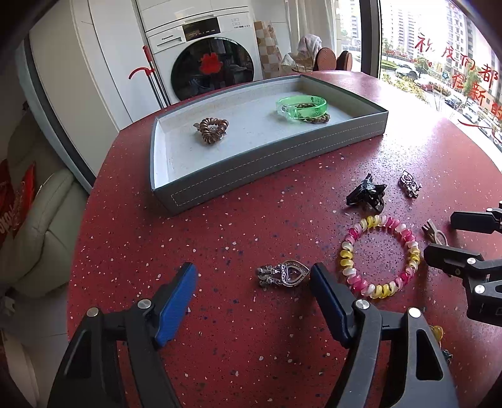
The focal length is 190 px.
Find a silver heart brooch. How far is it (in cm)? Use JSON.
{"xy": [284, 276], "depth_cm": 11.9}
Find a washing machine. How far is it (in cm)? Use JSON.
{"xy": [210, 56], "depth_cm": 79.1}
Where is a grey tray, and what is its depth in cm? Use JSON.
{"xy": [266, 166], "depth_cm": 17.4}
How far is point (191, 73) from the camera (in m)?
0.84
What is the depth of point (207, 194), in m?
0.17
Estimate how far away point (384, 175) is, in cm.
16.4
